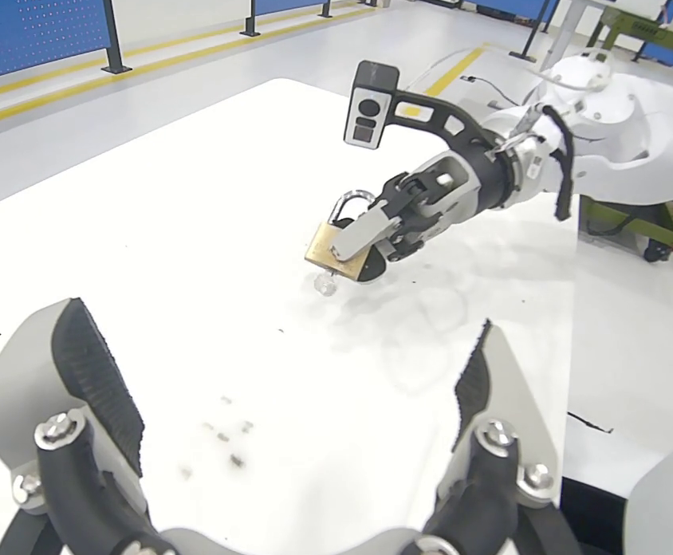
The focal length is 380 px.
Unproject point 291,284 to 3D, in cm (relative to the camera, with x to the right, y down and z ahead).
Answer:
(-4.4, 0.7, 37.0)

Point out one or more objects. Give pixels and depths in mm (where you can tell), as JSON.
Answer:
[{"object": "padlock", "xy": [323, 250], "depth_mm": 303}, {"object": "key", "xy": [325, 285]}]

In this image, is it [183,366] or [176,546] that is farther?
[183,366]

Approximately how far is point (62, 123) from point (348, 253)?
2108 millimetres

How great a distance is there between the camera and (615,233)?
1916 millimetres

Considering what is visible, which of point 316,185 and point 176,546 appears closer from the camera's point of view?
point 176,546

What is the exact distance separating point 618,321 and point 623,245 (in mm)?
629

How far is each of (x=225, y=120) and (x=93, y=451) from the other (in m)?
0.624

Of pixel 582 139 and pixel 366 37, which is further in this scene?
pixel 366 37

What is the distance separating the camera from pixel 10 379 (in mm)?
72

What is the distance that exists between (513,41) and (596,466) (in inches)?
209.54

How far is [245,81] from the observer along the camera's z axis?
2556mm

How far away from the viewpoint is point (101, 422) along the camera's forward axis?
0.269 feet

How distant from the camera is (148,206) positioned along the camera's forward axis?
421 millimetres

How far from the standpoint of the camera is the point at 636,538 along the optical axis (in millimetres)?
335

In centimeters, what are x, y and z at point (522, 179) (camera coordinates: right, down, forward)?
(15.1, -8.0, 32.8)

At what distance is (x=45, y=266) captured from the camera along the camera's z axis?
329mm

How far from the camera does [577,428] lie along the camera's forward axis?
62.7 cm
